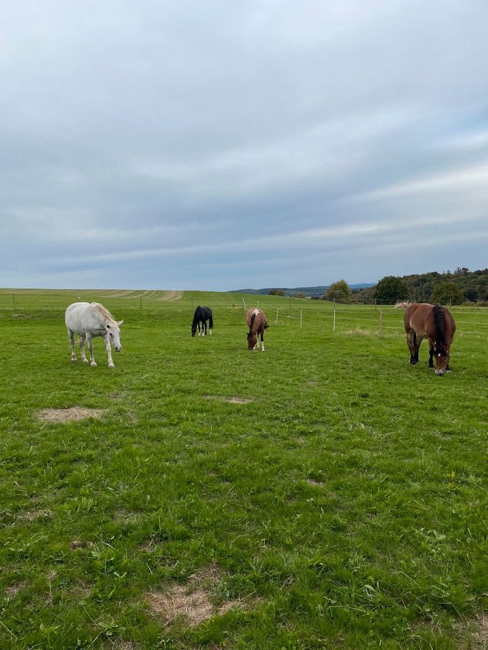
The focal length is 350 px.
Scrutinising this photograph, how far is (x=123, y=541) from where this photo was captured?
11.1ft

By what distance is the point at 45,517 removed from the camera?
12.2 feet

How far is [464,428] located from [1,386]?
34.5 feet

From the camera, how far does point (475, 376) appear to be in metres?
10.4

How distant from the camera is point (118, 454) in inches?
203

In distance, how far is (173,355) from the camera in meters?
14.0

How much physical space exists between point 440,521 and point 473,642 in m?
1.31

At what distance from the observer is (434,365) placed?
1148 centimetres

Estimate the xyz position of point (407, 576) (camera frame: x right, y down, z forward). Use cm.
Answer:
(140, 216, 298)

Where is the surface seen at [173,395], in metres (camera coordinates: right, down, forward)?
(-1.64, 1.66, 8.15)

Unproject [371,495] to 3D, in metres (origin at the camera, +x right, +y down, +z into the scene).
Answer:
(1.52, 2.04, 4.15)

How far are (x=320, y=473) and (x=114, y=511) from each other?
2.61 m

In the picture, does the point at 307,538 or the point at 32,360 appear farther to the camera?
the point at 32,360

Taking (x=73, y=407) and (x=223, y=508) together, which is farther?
(x=73, y=407)

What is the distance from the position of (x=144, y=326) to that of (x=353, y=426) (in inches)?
963

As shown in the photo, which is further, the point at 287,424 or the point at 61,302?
the point at 61,302

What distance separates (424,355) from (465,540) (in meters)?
11.7

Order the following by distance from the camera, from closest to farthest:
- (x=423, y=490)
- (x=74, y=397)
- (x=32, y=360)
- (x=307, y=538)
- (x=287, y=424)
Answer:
1. (x=307, y=538)
2. (x=423, y=490)
3. (x=287, y=424)
4. (x=74, y=397)
5. (x=32, y=360)

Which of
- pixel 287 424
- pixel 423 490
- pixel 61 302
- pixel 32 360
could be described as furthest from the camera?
pixel 61 302

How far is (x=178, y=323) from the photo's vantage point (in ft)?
100.0

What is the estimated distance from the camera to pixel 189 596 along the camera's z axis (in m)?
2.86

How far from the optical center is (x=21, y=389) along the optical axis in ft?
28.1

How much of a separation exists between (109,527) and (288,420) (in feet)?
13.0
